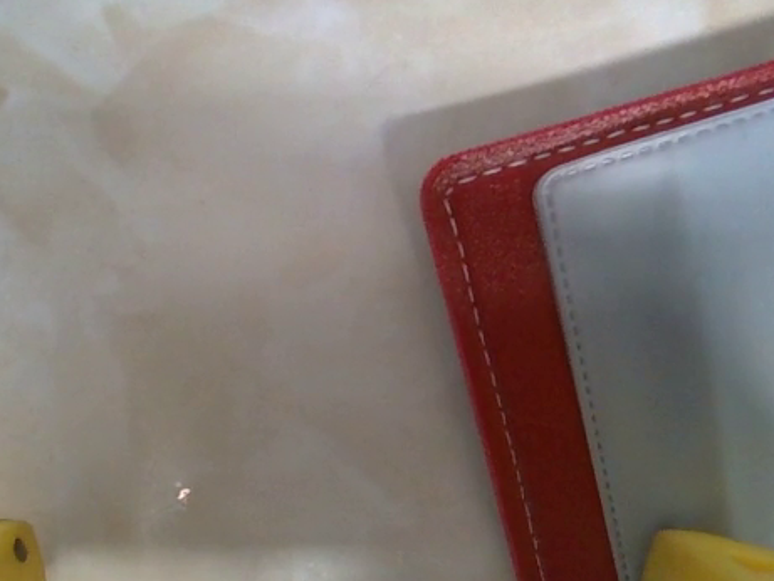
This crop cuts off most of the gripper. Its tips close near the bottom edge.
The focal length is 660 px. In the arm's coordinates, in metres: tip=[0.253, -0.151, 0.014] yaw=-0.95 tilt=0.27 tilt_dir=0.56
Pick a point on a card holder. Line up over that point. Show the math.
Card holder: pixel (719, 365)
Where the gripper would land: (343, 543)
Gap right in the picture ≈ 0.051 m
Gap up in the picture ≈ 0.029 m
Picture right, in the arm's axes = (cos(yaw), sin(yaw)) = (cos(-0.95), sin(-0.95)) = (0.582, -0.813)
Picture up, in the arm's axes = (-sin(yaw), cos(yaw)) = (0.813, 0.582)
Move = gap right * picture right + gap up * picture up = 0.051 * (0.582, -0.813) + 0.029 * (0.813, 0.582) = (0.053, -0.025) m
Goal = tip + move = (0.253, -0.151) + (0.053, -0.025) = (0.306, -0.176) m
Distance to move = sqrt(0.053^2 + (-0.025)^2) = 0.059 m
Lined up to begin with (within 0.02 m)? 0.059 >= 0.02, so no
